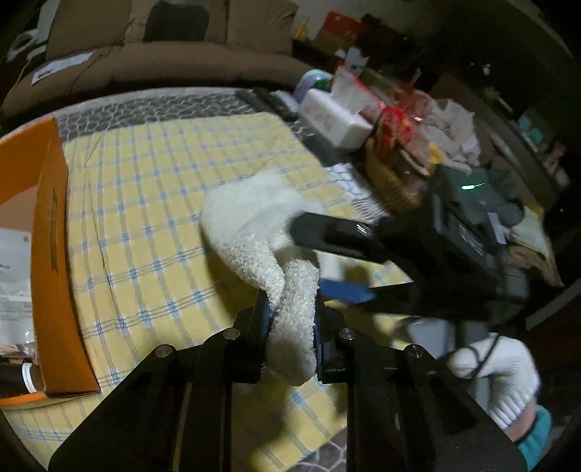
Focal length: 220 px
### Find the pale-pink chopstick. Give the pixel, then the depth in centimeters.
no pale-pink chopstick in view

### What depth does the camera see the wicker basket at? Round it.
38 centimetres

### Point to a yellow checked cloth.
column 145, row 189

### So is pixel column 377, row 163 further from the camera than 83 centimetres, would you say? Write 1 for yes and 0 for no.
0

